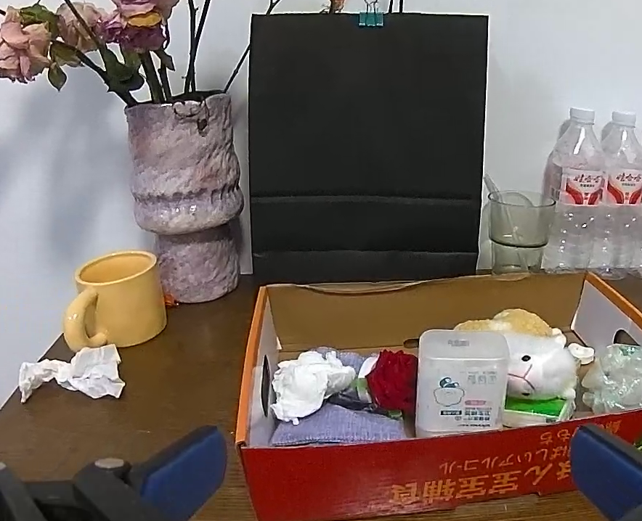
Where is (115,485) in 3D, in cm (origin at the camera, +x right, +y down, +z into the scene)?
(-3.8, 3.9, 8.6)

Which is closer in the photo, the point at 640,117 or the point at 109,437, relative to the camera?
the point at 109,437

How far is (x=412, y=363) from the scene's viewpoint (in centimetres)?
41.6

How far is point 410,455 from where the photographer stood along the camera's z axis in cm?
29.8

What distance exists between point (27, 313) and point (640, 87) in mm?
988

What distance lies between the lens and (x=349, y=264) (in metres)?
0.614

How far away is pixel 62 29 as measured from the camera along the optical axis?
52.9 centimetres

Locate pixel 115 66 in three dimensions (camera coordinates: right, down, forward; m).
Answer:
(-0.232, -0.214, 0.543)

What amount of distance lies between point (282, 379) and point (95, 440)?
0.563 feet

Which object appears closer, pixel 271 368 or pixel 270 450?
pixel 270 450

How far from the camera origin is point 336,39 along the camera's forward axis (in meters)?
0.544

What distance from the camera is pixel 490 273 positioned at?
0.696 metres

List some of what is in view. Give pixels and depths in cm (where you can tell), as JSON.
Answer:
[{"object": "black paper bag", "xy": [366, 145], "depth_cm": 57.1}, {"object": "purple cloth", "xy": [333, 432]}, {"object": "white tissue wad", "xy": [304, 388], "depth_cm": 41.2}, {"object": "red cardboard box", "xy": [475, 482], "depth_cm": 31.1}, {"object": "clear swab tub", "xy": [460, 384]}, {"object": "green packet", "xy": [537, 410], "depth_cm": 37.8}]

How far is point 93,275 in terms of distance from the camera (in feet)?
1.916

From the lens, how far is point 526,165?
2.214 feet

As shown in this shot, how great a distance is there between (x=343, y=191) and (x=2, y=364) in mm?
709

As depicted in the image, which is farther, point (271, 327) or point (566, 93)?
point (566, 93)

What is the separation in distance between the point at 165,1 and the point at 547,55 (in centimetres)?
46.2
